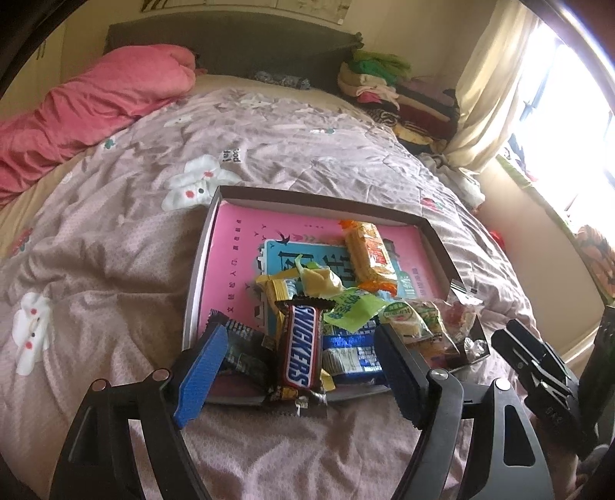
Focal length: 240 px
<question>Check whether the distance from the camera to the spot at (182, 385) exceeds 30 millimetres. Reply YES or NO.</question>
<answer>YES.</answer>
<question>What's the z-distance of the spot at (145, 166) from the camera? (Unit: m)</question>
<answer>About 0.293 metres.</answer>
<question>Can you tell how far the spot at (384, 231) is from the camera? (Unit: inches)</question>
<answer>It's about 12.5 inches away.</answer>
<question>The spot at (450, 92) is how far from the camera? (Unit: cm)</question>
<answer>Around 131.1 centimetres.</answer>
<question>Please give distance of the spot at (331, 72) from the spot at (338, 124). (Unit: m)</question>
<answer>I get 1.253 metres.</answer>
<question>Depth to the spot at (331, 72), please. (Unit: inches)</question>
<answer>Around 56.0 inches.</answer>
